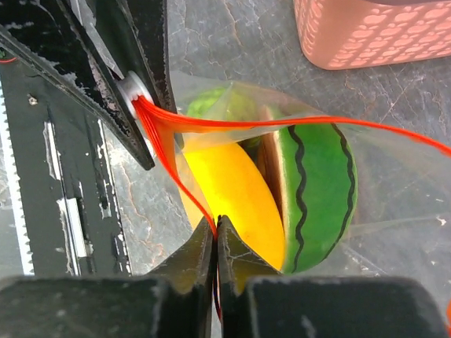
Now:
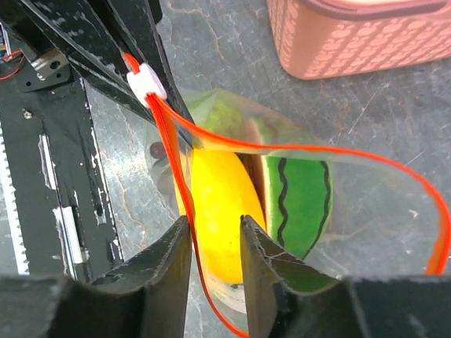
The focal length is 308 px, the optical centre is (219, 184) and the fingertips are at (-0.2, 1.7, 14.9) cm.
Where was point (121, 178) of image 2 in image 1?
[127, 171]
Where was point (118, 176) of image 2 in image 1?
[124, 168]
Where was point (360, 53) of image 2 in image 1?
[394, 41]
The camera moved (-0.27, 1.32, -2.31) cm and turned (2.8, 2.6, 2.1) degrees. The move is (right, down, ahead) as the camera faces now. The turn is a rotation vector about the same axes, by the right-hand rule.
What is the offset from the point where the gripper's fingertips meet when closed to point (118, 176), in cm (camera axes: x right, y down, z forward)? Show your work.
Same point in image 1: (124, 168)
Lens distortion: small
Without the rotation = (124, 168) rotated by (-2.8, -2.6, -2.1) degrees = (108, 187)
Disparity in y = 187 - 176 = 11 px
Pixels from centre = 187 - 184 = 3 px
Depth = (focal length × move down - pixels from centre × move ahead) / disparity = (308 × 1.32 - 3 × (-2.31)) / 11 = (406.56 - (-6.93)) / 11 = 413.49 / 11 = 37.6 cm
Right of the camera = (x - centre x) × depth / focal length = (118 - 219) × 37.6 / 308 = -12.3 cm
Down from the camera = (y - centre y) × depth / focal length = (176 - 184) × 37.6 / 308 = -1.0 cm
Offset = (right, down, depth) - fingertips = (-12.3, -1.0, 37.6) - (-0.2, 1.7, 14.9) = (-12.1, -2.7, 22.7) cm
If I closed now, would that point be between the fingertips? no
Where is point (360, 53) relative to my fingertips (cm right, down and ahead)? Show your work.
Same point in image 1: (394, 41)
Lens distortion: small
Without the rotation = (394, 41) rotated by (-2.8, -2.6, -2.1) degrees = (368, 56)
Disparity in x = 368 - 360 = 8 px, too small to triangulate
Depth by eye ≈ 30.7 cm
Right of the camera ≈ 14.3 cm
Down from the camera ≈ -13.2 cm
Offset = (right, down, depth) - fingertips = (14.3, -13.2, 30.7) - (-0.2, 1.7, 14.9) = (14.5, -14.9, 15.8) cm
If I closed now, would that point be between the fingertips? no
